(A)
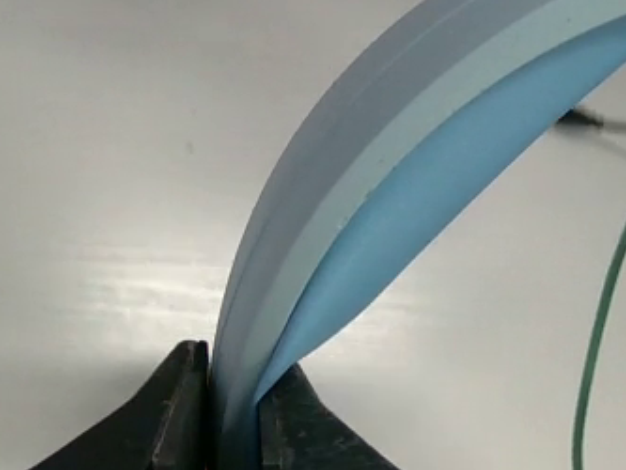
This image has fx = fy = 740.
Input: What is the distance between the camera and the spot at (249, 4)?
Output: 39.3 centimetres
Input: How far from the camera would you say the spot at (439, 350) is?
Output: 37.8 centimetres
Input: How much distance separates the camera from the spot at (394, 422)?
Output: 35.6 centimetres
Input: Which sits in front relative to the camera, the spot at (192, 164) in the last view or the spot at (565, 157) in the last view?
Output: The spot at (192, 164) in the last view
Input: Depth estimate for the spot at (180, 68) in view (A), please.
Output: 36.7 centimetres
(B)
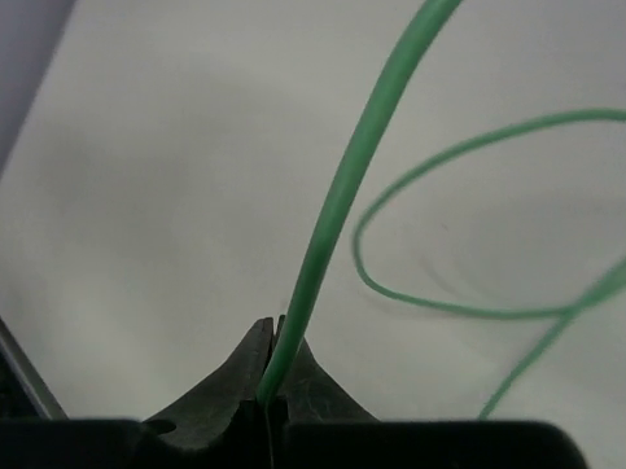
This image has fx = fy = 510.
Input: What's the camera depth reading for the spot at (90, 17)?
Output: 53.1 centimetres
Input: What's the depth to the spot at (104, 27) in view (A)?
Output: 35.7 centimetres
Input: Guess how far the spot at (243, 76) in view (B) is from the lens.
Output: 38.0 centimetres
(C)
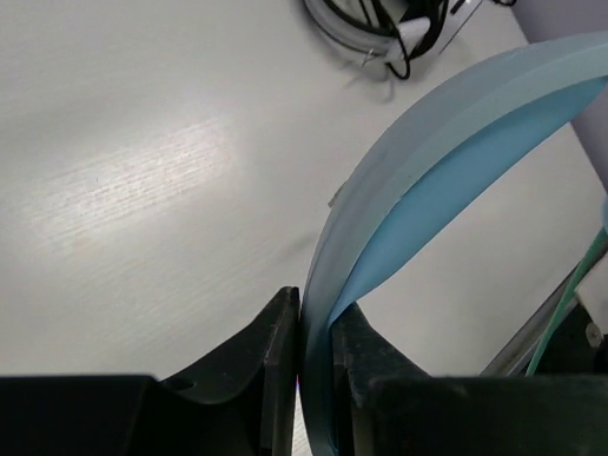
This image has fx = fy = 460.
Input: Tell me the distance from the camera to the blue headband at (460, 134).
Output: 10.3 centimetres
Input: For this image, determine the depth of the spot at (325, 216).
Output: 40.3 centimetres
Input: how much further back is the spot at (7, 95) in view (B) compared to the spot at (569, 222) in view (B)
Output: 37.5 centimetres
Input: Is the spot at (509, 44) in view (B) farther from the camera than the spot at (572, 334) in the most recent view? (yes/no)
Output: No
